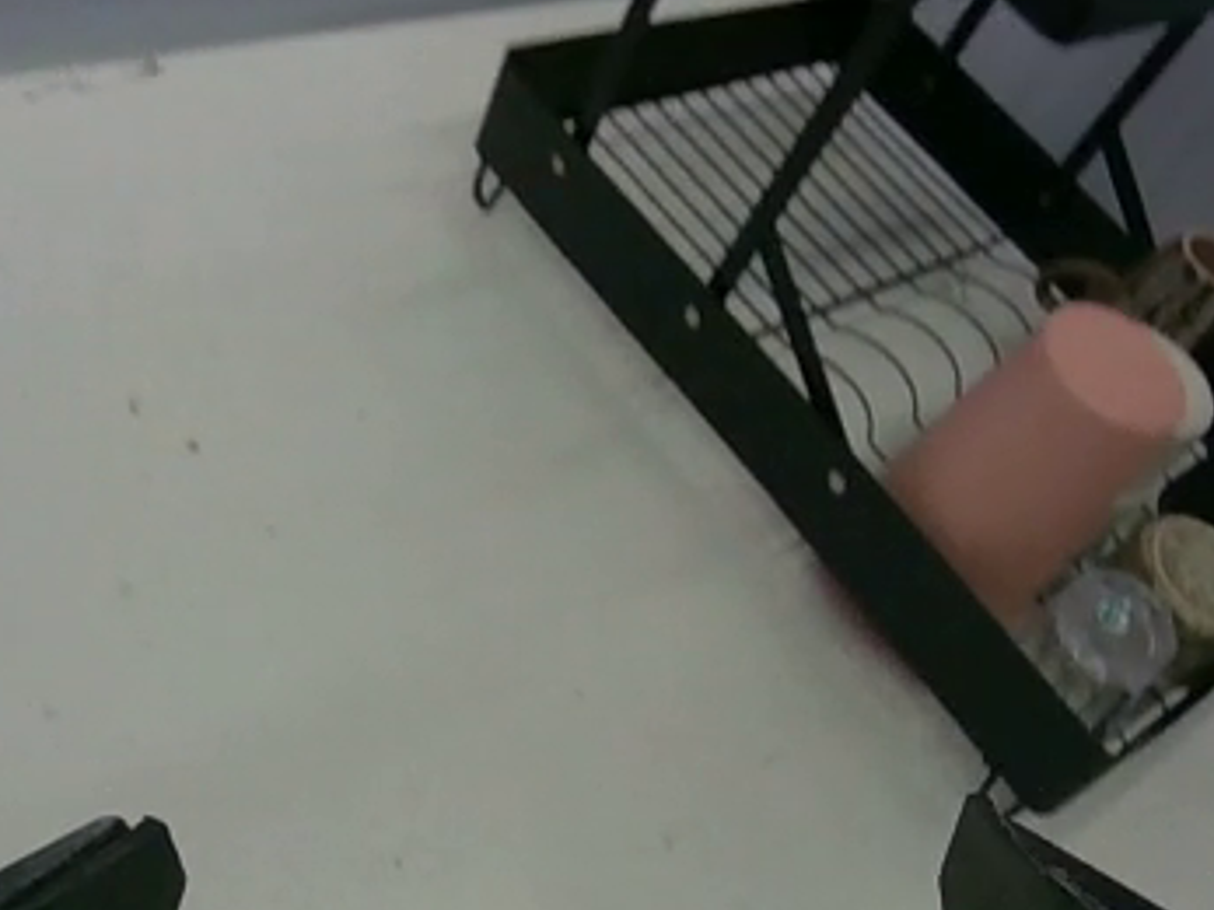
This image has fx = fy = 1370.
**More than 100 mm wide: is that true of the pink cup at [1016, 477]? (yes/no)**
No

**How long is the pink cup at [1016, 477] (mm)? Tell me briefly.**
The estimate for the length of the pink cup at [1016, 477] is 110 mm.

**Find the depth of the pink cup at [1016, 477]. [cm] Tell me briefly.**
The pink cup at [1016, 477] appears at a camera distance of 50.2 cm.

